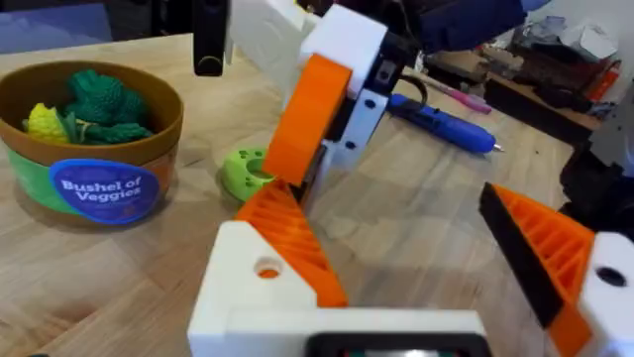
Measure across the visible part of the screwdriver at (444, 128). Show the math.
Physical size ≈ 4.3 cm
Edge pixels: (440, 137), (451, 115)
Apparent size = sqrt((451 - 440)^2 + (137 - 115)^2) = 25 px
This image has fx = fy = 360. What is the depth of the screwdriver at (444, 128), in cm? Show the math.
Distance from the camera = focal length * physical size / apparent size = 360 * 4.3 / 25 = 61.9 cm
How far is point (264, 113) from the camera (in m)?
0.559
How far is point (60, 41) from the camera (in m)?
1.347
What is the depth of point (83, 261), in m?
0.289
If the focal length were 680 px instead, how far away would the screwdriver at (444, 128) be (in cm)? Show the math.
Distance from the camera = focal length * physical size / apparent size = 680 * 4.3 / 25 = 117.0 cm
